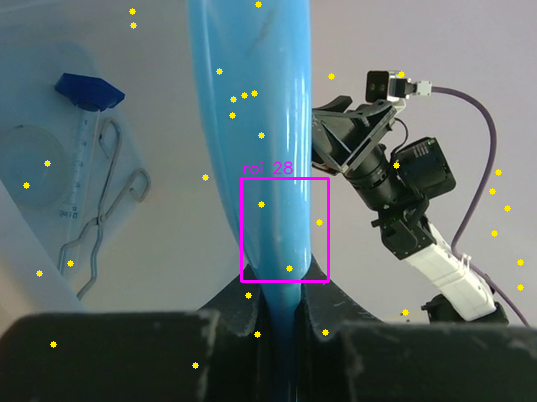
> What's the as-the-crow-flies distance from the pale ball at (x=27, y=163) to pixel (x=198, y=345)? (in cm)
about 33.1 centimetres
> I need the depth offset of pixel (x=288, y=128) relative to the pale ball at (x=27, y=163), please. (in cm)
about -21.6 centimetres
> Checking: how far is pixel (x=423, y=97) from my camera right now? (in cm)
about 82.2 centimetres
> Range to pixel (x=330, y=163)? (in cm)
about 40.6 centimetres
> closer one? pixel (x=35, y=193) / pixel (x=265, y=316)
pixel (x=265, y=316)
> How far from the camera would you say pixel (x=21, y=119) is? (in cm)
about 30.0 centimetres
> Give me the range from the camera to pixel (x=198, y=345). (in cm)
about 3.3 centimetres
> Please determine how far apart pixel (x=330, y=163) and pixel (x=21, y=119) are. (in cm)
about 29.1 centimetres
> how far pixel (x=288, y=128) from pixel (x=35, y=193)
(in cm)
about 29.4 centimetres
